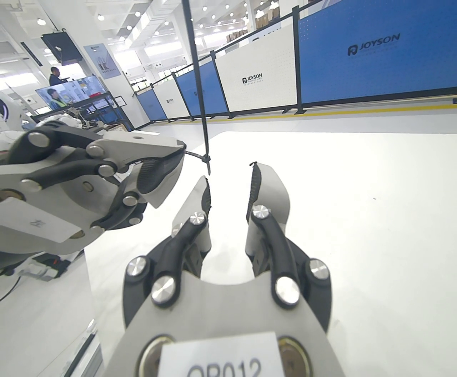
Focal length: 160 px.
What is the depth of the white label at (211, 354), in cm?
4.3
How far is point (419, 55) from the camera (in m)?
1.24
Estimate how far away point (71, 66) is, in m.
3.01
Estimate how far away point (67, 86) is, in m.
2.88
